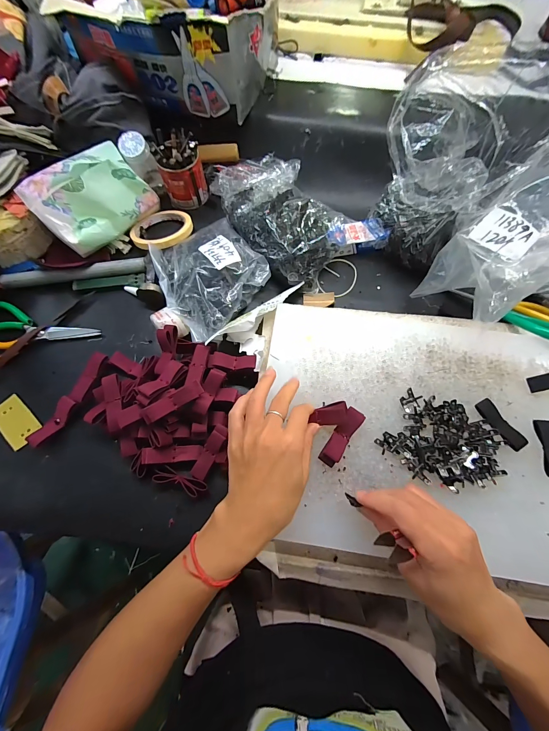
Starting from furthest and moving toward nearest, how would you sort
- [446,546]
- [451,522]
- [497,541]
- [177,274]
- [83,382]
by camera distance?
[177,274] → [83,382] → [497,541] → [451,522] → [446,546]

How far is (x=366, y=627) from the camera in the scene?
1.085ft

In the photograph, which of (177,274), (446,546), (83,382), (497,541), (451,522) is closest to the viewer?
(446,546)

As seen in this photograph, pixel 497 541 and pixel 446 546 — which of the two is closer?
pixel 446 546

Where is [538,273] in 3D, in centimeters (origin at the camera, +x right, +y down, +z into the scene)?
(35.5, -12.4, 38.3)

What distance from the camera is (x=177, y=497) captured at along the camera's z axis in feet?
1.07

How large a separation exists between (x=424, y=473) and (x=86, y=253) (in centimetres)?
51.3

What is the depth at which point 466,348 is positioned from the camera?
0.34m

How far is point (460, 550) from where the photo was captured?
0.20m

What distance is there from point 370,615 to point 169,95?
75.3cm

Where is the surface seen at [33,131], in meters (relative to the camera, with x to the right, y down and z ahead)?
(-0.335, -0.326, 0.397)

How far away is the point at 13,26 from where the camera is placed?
401mm

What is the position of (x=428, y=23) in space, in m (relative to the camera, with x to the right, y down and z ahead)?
(0.260, -0.578, 0.481)

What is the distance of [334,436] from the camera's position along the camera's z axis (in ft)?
0.97

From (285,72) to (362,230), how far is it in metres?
0.33

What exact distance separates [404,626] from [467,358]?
13.23 inches

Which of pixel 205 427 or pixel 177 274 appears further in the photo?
pixel 177 274

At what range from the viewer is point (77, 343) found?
38.8 centimetres

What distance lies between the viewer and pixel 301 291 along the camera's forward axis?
1.371 feet

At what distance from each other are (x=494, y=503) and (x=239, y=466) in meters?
0.25

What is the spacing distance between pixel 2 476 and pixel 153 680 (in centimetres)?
27.7

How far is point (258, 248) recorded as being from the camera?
401 millimetres

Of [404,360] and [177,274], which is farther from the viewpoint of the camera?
[177,274]
